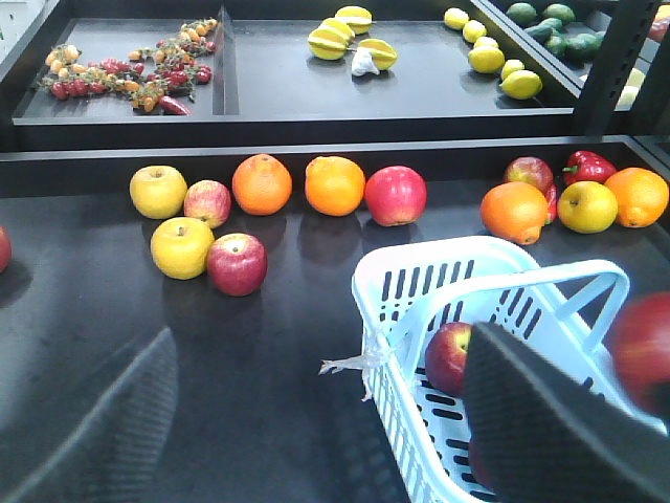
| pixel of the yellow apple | column 181, row 246 |
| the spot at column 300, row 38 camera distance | 138.3 centimetres. |
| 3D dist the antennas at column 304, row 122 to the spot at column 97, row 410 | Can't see any antennas. |
